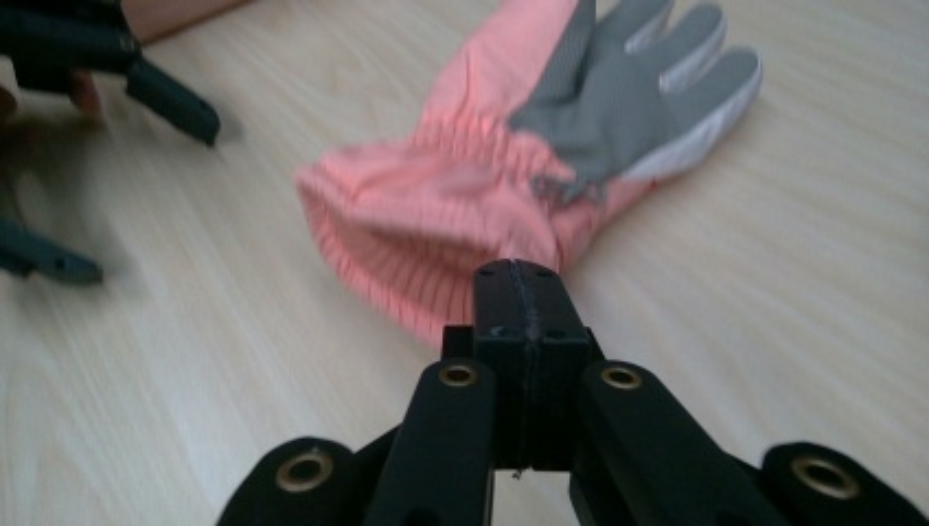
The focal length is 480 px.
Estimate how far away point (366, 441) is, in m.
0.153
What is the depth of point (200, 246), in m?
0.200
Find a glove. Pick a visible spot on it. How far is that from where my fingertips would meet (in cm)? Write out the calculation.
Where the fingertips would meet: pixel (501, 290), depth ≈ 11.2 cm
Glove: pixel (581, 106), depth ≈ 18.1 cm
Ahead = object depth − fingertip depth = 18.1 − 11.2 = 6.9 cm
Right of the fingertips ≈ 3.6 cm
Down from the fingertips ≈ -6.6 cm
Straight-line distance = √(ahead² + right² + down²) = √(6.9² + 3.6² + (-6.6)²) = 10.2 cm
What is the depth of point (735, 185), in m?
0.201
